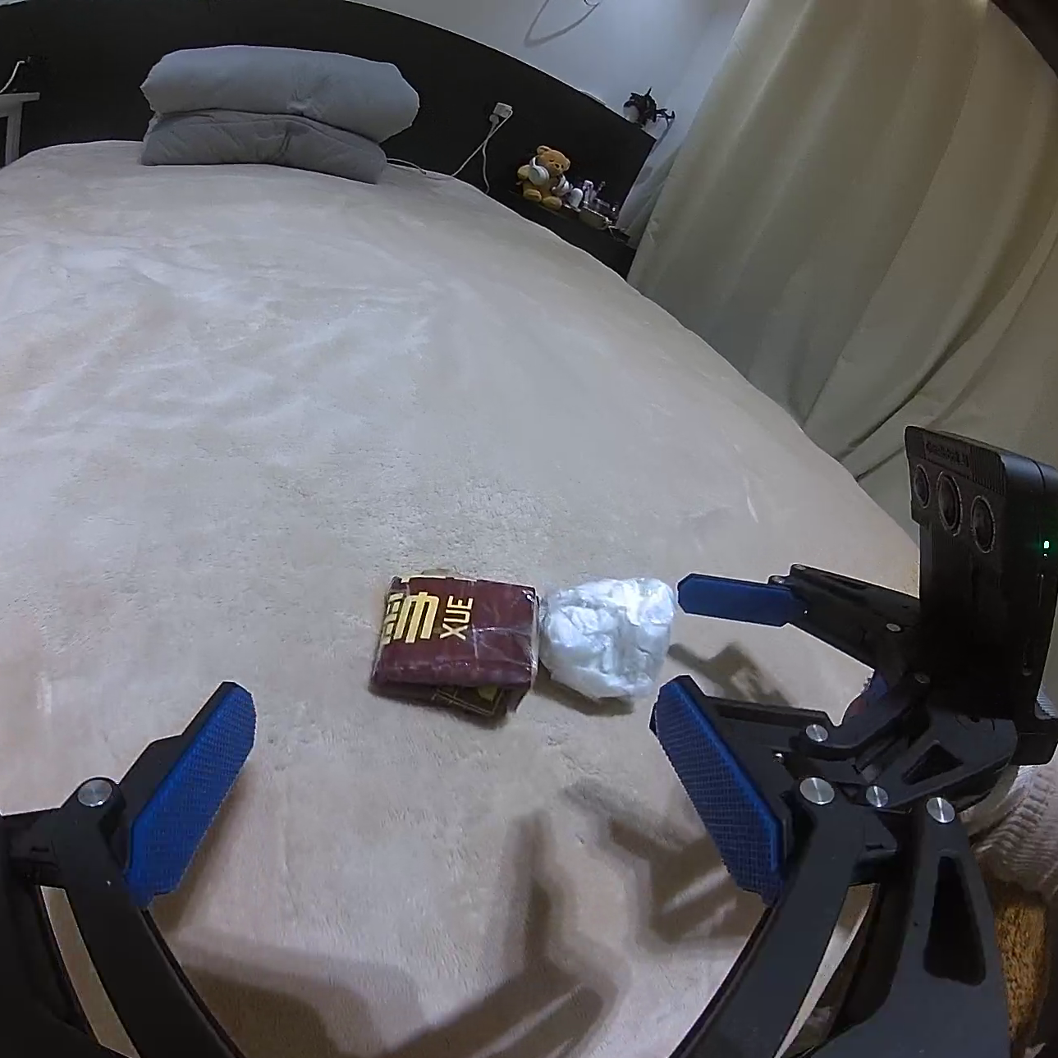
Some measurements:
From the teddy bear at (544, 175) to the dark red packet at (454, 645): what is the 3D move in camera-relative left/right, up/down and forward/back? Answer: 12.7 in to the left / 57.2 in down / 53.5 in back
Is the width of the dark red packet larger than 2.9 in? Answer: no
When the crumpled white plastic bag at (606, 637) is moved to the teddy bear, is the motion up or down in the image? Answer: up
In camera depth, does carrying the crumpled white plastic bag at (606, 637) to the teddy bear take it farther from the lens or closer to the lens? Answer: farther
